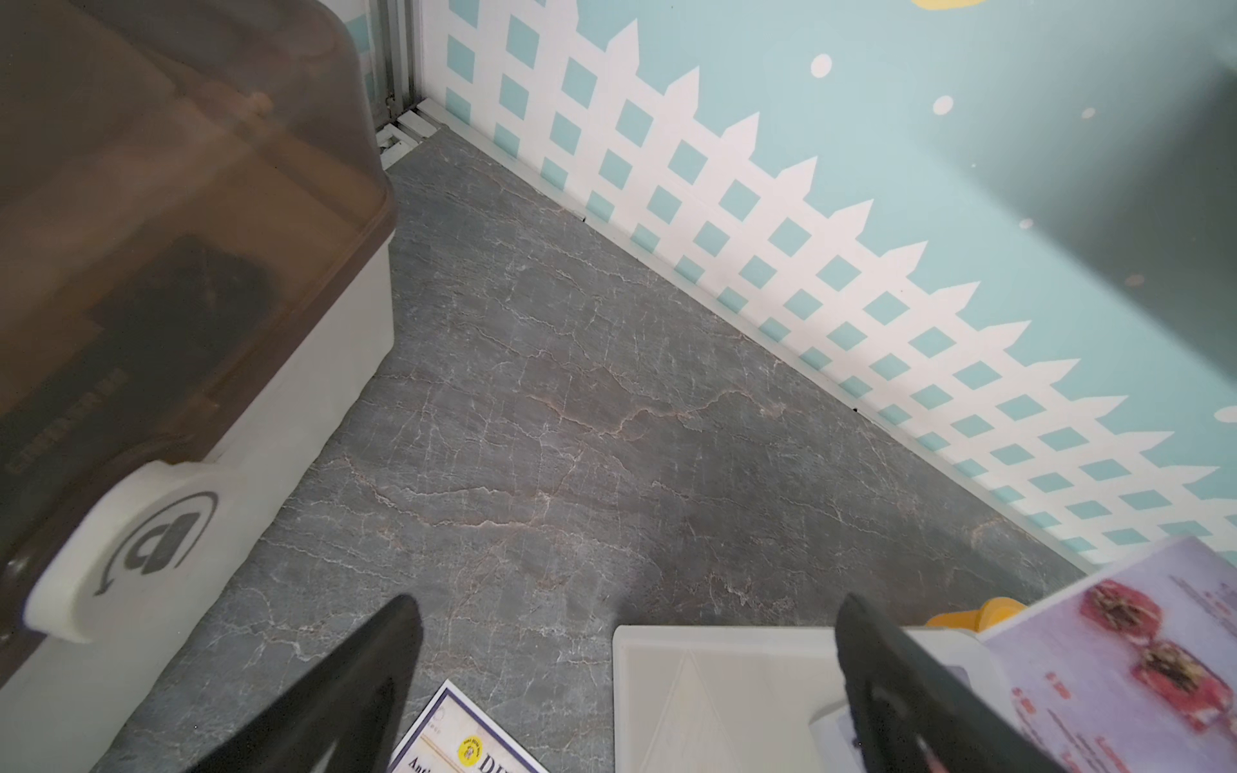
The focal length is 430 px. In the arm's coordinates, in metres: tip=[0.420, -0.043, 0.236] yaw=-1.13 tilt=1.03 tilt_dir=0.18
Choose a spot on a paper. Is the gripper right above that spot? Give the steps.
Paper: pixel (453, 739)
Going straight down, the gripper lands at: (486, 628)
Offset right in the picture ~ -0.010 m
Offset up in the picture ~ -0.052 m
Picture right, in the arm's axes = (cos(yaw), sin(yaw)) = (cos(-1.13), sin(-1.13)) = (0.427, -0.904)
Picture up, in the arm's axes = (-sin(yaw), cos(yaw)) = (0.904, 0.427)
Move = offset right * picture right + offset up * picture up = -0.010 * (0.427, -0.904) + (-0.052) * (0.904, 0.427) = (-0.051, -0.013) m
Target = tip + move = (0.420, -0.043) + (-0.051, -0.013) = (0.369, -0.056) m
Length of the move = sqrt((-0.051)**2 + (-0.013)**2) = 0.053 m
Lined up (within 0.02 m)? 0.053 >= 0.02, so no
